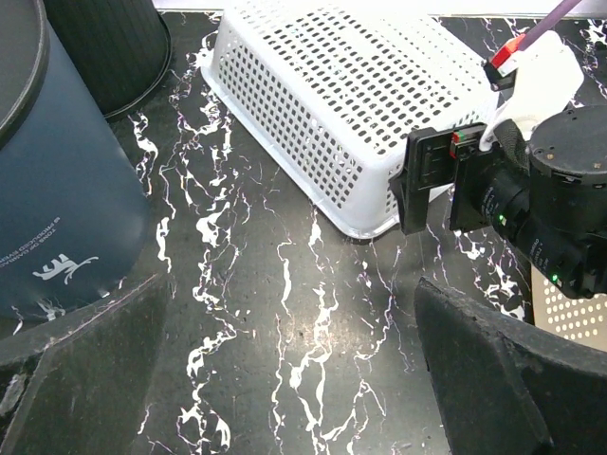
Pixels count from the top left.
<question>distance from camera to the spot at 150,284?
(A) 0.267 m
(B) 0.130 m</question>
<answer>(B)</answer>
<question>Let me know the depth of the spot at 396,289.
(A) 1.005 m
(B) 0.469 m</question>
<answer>(B)</answer>
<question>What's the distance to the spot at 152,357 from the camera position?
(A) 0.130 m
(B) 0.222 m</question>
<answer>(A)</answer>
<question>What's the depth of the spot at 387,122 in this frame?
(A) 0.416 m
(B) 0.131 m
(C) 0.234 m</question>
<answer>(A)</answer>
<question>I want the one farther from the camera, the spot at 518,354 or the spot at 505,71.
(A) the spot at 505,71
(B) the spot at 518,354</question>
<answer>(A)</answer>
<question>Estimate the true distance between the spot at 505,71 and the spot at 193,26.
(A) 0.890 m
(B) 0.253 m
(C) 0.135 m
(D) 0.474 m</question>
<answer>(D)</answer>
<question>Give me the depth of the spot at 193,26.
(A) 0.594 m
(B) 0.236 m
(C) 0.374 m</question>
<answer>(A)</answer>
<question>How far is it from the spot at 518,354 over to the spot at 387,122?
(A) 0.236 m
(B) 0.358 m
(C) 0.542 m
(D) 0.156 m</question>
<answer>(B)</answer>
